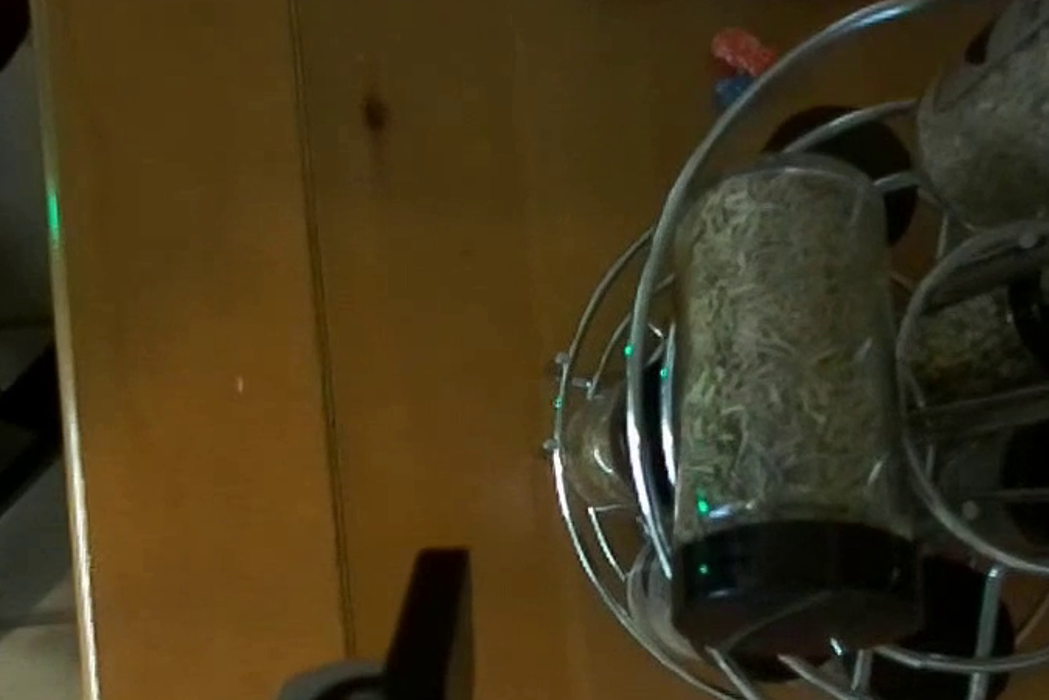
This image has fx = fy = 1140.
Could you tell me the width of the jar at (792, 554)?
A) 3.9 centimeters B) 2.7 centimeters
A
How far off is the jar at (792, 554) from whoever took this picture?
A) 19.2 centimeters B) 11.9 centimeters
A
Can you estimate how long the jar at (792, 554) is?
A) 3.9 centimeters B) 6.1 centimeters C) 2.5 centimeters D) 9.5 centimeters
D
